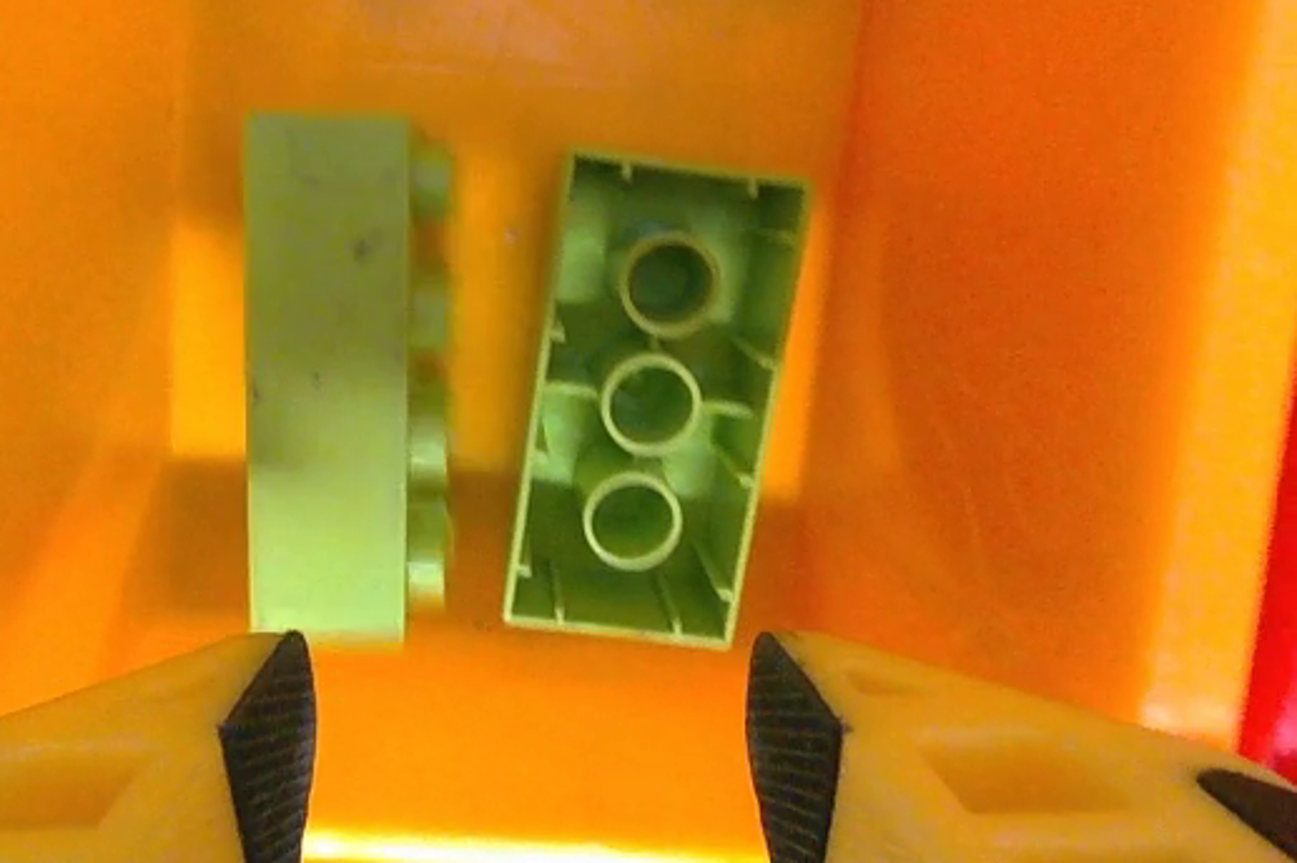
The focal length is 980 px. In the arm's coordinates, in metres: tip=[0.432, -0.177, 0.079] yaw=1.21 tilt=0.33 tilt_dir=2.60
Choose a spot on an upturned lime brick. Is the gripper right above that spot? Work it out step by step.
Upturned lime brick: at (656, 400)
Spot straight below the gripper: (510, 531)
Error right in the image ≈ 0.018 m
Error up in the image ≈ 0.020 m
Image right, in the arm's axes = (cos(yaw), sin(yaw)) = (cos(1.21), sin(1.21)) = (0.353, 0.936)
Image up, in the arm's axes = (-sin(yaw), cos(yaw)) = (-0.936, 0.353)
Move = error right × image right + error up × image up = 0.018 × (0.353, 0.936) + 0.020 × (-0.936, 0.353) = (-0.012, 0.024) m
Target = tip + move = (0.432, -0.177) + (-0.012, 0.024) = (0.420, -0.153) m
Distance to move = √((-0.012)² + 0.024²) = 0.027 m
Lined up (within 0.02 m)? 0.027 ≥ 0.02, so no
